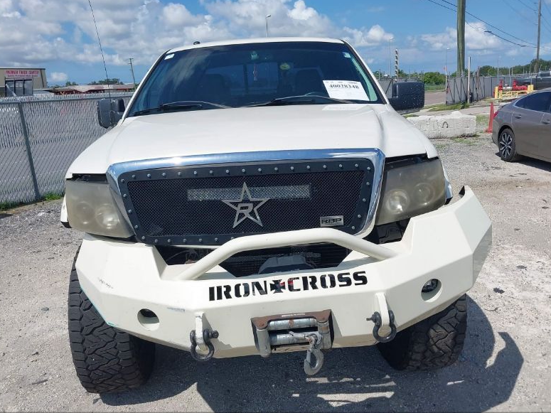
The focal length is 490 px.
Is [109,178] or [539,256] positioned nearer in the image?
[109,178]

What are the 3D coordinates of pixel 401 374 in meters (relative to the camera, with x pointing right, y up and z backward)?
(0.77, -1.03, -3.03)

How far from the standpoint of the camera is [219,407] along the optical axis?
2.83 meters

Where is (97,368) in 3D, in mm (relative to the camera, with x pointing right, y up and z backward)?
(-963, -875, -2688)

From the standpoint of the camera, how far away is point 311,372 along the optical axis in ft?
7.52

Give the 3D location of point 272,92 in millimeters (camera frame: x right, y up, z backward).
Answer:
(-20, 824, -3563)

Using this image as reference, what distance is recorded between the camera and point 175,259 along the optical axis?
2.54m

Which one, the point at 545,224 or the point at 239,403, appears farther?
the point at 545,224

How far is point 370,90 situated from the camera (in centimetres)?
367

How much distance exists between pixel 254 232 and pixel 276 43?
2.21m

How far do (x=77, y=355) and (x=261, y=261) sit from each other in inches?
45.5

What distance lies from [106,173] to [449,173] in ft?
23.6

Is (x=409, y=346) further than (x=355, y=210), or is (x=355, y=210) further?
(x=409, y=346)

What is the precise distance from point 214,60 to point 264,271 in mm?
2225

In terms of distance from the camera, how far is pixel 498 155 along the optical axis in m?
10.2

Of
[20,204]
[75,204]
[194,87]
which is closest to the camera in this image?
[75,204]

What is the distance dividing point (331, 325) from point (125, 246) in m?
1.01

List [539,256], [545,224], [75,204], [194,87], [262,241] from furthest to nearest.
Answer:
[545,224] > [539,256] > [194,87] > [75,204] > [262,241]

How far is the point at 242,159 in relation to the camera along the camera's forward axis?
2.22 metres

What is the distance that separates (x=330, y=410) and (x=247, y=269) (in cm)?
95

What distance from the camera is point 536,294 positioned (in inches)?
155

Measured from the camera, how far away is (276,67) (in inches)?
149

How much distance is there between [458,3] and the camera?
23449mm
